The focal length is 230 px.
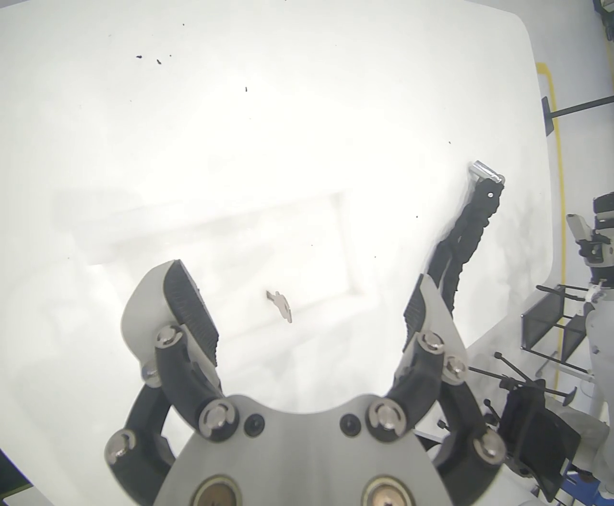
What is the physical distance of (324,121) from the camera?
0.264 metres

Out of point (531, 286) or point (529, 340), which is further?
point (529, 340)

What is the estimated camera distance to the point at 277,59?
23.5cm

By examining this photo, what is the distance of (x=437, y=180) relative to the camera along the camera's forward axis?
34.4 cm

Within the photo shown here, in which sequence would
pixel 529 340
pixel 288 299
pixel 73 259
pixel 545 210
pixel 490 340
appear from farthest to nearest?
pixel 529 340 > pixel 490 340 > pixel 545 210 > pixel 288 299 > pixel 73 259

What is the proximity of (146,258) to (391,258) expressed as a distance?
0.298 meters

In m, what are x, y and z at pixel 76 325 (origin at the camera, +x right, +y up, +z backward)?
(-0.204, -0.055, -0.193)

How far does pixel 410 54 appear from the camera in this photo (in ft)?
0.978

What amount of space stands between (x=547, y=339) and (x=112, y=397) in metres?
3.336

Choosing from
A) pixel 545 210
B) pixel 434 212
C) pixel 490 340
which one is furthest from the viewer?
pixel 490 340

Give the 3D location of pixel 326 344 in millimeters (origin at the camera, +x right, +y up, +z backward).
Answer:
(31, -108, -305)

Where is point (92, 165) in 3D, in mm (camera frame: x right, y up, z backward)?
(-185, 86, -189)

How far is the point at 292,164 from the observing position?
257mm

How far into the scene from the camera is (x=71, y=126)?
0.587ft

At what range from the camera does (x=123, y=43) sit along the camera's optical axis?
0.184 meters

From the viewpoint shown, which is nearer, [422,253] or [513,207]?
[422,253]

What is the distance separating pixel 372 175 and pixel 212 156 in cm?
19.7

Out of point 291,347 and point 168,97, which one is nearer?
point 168,97

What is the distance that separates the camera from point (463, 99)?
347mm

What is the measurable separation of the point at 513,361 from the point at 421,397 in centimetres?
276.1

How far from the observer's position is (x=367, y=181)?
296mm

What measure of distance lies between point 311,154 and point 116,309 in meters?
0.255

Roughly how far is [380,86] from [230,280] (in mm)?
308
